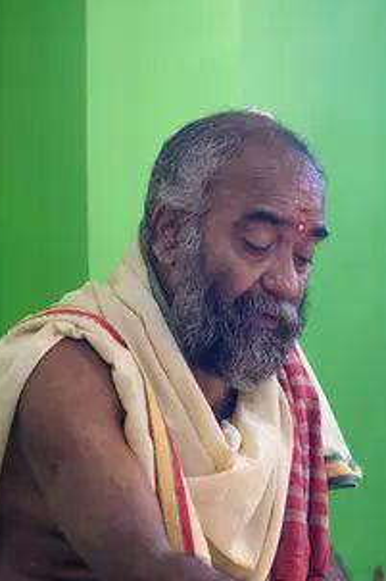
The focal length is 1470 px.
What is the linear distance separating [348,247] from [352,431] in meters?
0.72

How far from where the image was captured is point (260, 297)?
3547 mm

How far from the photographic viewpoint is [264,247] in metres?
3.54

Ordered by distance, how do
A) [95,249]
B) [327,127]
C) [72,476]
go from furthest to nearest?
[327,127] > [95,249] > [72,476]

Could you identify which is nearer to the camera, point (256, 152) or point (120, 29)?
point (256, 152)

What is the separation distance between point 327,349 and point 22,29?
1.75 meters

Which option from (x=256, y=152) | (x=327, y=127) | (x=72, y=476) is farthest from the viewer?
(x=327, y=127)

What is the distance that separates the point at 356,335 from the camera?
18.7 ft

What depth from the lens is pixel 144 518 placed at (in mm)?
2959

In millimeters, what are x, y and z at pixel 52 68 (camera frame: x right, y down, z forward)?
(-435, -687, 4634)

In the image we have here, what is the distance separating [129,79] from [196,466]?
1583 mm

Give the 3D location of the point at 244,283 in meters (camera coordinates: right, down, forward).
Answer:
(0.12, -0.02, 3.54)

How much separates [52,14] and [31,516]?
6.15 ft

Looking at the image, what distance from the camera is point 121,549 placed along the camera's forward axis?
9.58 feet

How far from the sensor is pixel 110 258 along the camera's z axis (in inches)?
181

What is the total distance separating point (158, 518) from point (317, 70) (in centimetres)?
285

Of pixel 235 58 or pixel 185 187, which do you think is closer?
pixel 185 187

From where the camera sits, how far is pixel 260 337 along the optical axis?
3569 millimetres

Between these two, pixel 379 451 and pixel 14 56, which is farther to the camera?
pixel 379 451

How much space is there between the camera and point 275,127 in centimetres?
369

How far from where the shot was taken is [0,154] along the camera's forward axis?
4.81 meters

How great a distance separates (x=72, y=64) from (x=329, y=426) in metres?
1.43

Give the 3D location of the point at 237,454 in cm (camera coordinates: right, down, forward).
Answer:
(11, 39, 349)
